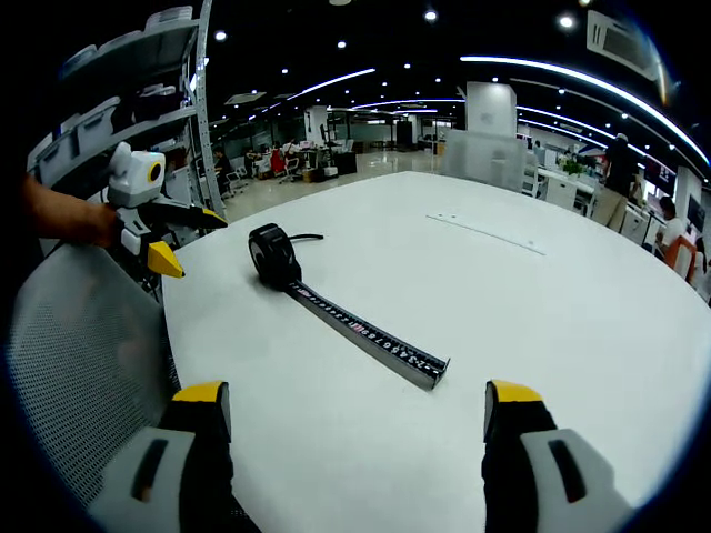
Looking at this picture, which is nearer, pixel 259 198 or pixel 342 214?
pixel 342 214

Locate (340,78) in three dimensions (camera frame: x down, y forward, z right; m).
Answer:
(-4.573, 4.036, -0.446)

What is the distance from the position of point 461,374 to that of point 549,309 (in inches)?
7.39

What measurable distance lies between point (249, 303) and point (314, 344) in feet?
0.423

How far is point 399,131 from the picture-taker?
5320 millimetres

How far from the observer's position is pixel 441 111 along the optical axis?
4.926 m

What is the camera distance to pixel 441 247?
0.415 metres

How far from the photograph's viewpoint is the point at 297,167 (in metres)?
4.655

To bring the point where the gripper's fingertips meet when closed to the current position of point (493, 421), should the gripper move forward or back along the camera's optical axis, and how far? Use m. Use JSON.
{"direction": "back", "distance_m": 0.050}

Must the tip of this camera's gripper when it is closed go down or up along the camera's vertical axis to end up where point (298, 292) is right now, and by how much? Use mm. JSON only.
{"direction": "up", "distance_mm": 38}

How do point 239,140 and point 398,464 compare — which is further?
point 239,140

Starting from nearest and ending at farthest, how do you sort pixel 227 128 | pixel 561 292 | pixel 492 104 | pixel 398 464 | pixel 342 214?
pixel 398 464, pixel 561 292, pixel 342 214, pixel 492 104, pixel 227 128

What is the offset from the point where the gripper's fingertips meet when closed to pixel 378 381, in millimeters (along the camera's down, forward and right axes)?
(38, 78, 13)

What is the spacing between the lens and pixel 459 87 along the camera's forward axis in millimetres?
3893

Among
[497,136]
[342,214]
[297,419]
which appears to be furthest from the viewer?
[497,136]

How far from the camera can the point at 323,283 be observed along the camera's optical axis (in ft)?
1.112

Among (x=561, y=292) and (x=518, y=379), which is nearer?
(x=518, y=379)

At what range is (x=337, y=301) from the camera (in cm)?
30.4

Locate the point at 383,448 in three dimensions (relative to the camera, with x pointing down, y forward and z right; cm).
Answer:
(13.7, 14.8, 1.9)

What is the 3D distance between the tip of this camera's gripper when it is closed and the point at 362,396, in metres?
0.080

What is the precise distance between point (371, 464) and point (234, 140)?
22.797 ft

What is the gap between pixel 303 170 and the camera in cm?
452.7

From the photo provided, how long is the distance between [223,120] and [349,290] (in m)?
6.935

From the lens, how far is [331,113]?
17.213 feet

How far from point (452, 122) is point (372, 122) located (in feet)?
7.105

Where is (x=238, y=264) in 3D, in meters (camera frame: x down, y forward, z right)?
(-0.019, 0.404, -0.230)

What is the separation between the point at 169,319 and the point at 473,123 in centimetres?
598.0
